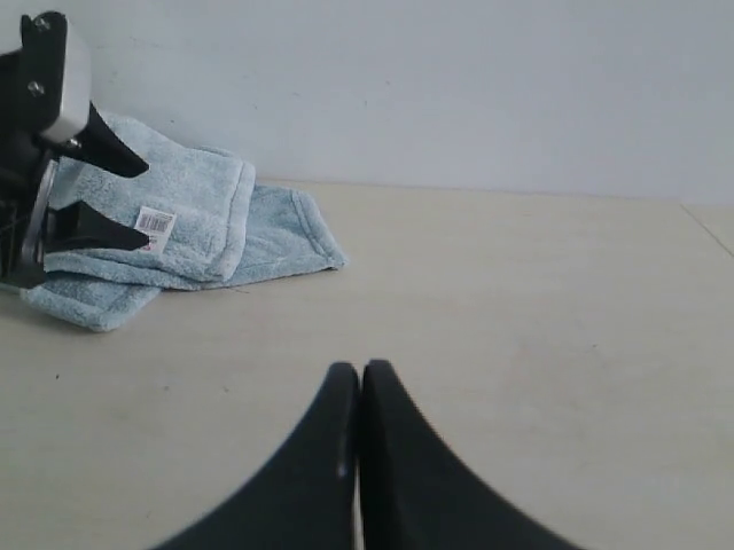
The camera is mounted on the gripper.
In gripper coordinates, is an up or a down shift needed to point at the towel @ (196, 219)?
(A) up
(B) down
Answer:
(B)
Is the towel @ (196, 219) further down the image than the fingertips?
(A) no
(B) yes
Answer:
(A)
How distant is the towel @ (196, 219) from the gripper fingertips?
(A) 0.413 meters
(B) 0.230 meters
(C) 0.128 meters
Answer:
(A)
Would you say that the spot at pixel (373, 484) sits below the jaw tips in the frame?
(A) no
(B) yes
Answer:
(B)
